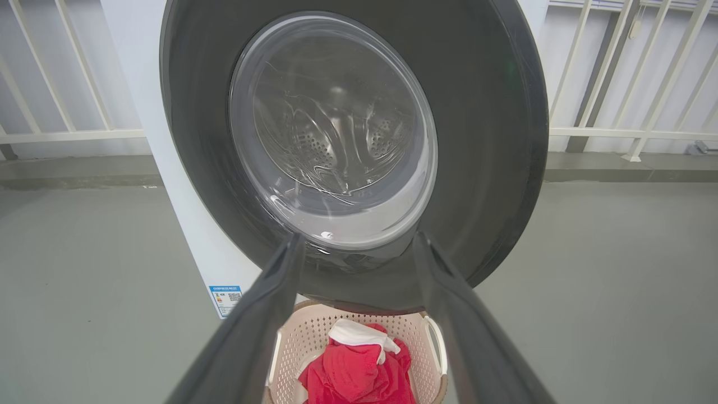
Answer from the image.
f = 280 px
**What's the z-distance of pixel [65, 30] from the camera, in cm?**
100.1 cm, roughly.

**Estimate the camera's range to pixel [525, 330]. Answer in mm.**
Depth: 660 mm.

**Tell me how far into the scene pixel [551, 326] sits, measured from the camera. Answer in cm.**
66.9 cm from the camera.

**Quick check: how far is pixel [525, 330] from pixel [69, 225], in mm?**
Looks like 1656 mm.

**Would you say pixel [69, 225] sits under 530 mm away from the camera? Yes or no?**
No.

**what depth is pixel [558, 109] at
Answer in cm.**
It's 138.9 cm away.

